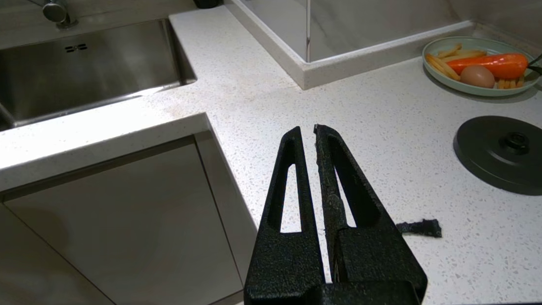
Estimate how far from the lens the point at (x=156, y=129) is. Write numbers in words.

fifty-two centimetres

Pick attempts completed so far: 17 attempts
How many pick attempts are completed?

17 attempts

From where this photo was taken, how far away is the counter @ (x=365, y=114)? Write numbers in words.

forty-nine centimetres

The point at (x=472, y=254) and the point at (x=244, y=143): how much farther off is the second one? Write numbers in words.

fifteen centimetres

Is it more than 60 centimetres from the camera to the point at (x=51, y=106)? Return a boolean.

true

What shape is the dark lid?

The dark lid is round.

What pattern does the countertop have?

Fine speckles

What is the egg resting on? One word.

Plate

